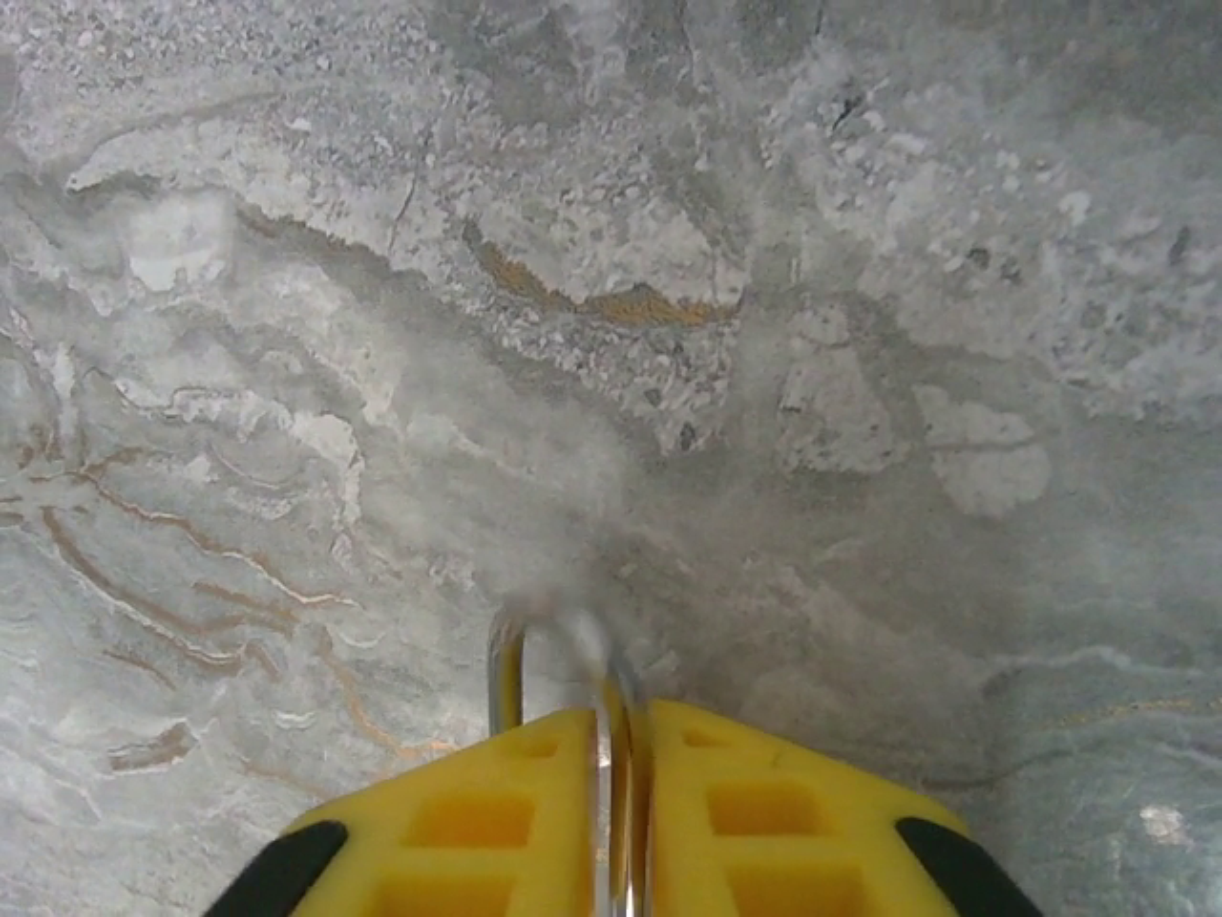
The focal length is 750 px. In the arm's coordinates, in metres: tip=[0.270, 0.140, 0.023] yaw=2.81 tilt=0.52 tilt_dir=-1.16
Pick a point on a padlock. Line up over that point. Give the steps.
Padlock: pixel (506, 661)
Where the gripper would land: (644, 715)
Gap right in the image ≈ -0.021 m
Gap up in the image ≈ 0.005 m
Image right, in the arm's axes = (cos(yaw), sin(yaw)) = (cos(2.81), sin(2.81)) = (-0.946, 0.326)
Image up, in the arm's axes = (-sin(yaw), cos(yaw)) = (-0.326, -0.946)
Move = gap right × image right + gap up × image up = -0.021 × (-0.946, 0.326) + 0.005 × (-0.326, -0.946) = (0.018, -0.012) m
Goal = tip + move = (0.270, 0.140) + (0.018, -0.012) = (0.288, 0.128) m
Distance to move = √(0.018² + (-0.012)²) = 0.022 m
Lined up before moving (within 0.02 m)? 0.022 ≥ 0.02, so no
